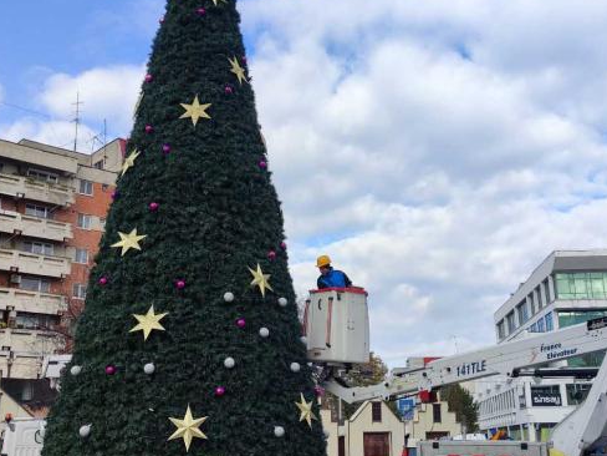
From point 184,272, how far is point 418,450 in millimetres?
3859

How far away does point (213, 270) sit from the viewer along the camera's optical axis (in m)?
8.69

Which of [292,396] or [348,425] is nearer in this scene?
[292,396]

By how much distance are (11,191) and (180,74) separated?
138 feet

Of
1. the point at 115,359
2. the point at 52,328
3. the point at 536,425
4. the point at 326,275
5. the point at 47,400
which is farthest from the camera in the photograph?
the point at 536,425

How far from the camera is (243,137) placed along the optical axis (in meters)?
9.70

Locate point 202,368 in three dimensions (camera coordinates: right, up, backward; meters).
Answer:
(-1.18, -1.63, -8.20)

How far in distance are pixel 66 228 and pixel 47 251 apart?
2.04m

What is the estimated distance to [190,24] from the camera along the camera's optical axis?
10.3 m

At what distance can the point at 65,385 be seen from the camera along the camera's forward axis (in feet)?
28.6

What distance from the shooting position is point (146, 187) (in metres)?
9.25

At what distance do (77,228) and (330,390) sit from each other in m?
45.4

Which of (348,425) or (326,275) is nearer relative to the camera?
(326,275)

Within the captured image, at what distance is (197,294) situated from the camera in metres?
8.57

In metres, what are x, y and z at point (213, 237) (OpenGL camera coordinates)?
(-1.13, -0.12, -8.90)

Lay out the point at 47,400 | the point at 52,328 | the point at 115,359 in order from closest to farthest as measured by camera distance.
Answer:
the point at 115,359 < the point at 47,400 < the point at 52,328

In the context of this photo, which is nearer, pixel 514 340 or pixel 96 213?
pixel 514 340

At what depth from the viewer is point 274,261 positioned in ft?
30.3

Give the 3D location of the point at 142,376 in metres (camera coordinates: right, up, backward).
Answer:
(-1.86, -1.72, -8.18)

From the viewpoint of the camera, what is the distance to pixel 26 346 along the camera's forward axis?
146 ft

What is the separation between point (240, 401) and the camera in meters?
8.14

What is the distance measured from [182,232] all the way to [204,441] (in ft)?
8.44

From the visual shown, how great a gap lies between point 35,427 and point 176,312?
36.4 feet
